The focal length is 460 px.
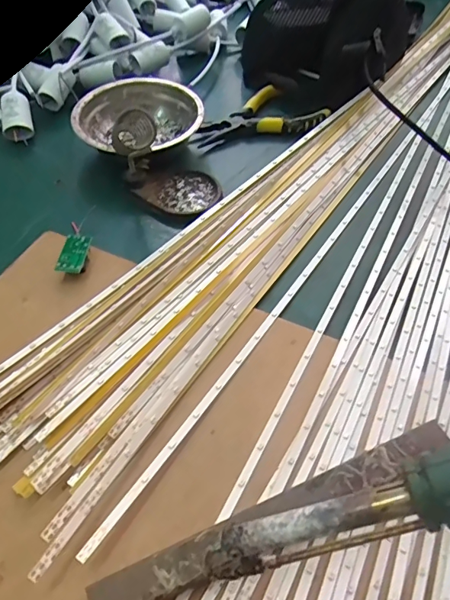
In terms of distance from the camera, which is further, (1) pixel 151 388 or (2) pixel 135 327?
(2) pixel 135 327

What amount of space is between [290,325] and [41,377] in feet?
0.593

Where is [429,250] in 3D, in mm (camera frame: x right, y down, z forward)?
(173, -42, 388)

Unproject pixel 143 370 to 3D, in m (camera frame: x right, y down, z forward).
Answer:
(-0.055, 0.048, 0.314)

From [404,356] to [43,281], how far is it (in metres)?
0.281

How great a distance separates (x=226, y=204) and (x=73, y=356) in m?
0.190

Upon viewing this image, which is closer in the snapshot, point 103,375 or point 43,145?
point 103,375

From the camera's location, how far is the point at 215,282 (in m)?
0.362

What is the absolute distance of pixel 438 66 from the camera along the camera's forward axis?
543 millimetres

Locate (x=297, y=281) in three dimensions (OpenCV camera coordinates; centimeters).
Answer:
(5.9, -1.5, 37.5)

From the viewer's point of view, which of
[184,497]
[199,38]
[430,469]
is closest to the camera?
[430,469]

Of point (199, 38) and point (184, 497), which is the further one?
point (199, 38)

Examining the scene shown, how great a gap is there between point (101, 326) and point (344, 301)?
0.616ft

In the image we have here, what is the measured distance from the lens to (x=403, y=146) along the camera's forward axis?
18.66 inches

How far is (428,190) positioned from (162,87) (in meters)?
0.285

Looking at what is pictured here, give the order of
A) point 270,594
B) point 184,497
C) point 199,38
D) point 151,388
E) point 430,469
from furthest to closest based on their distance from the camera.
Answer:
point 199,38 > point 151,388 > point 184,497 > point 270,594 > point 430,469

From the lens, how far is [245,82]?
0.542m

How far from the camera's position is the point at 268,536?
0.196 m

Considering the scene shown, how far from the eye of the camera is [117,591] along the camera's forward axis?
0.229 meters

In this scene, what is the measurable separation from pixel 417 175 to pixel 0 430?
416 mm

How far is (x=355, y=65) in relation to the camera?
0.458 metres

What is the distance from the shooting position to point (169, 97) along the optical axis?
1.572ft

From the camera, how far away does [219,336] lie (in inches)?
13.21
